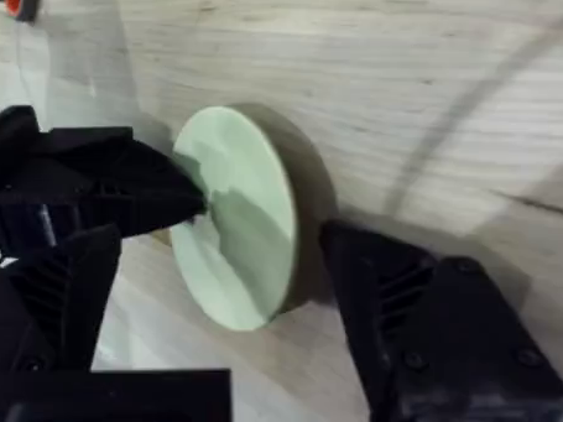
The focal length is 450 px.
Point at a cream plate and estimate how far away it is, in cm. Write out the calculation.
Pixel: (234, 246)
Edges: (231, 328), (238, 112)
Apparent span = √((238 - 231)² + (328 - 112)²) = 216 px
Actual span ≈ 11.1 cm
Distance = focal length · actual span / apparent span = 450 · 11.1 / 216 = 23.1 cm
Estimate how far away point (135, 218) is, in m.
0.226
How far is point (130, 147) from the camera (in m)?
0.264
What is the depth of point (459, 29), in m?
0.155
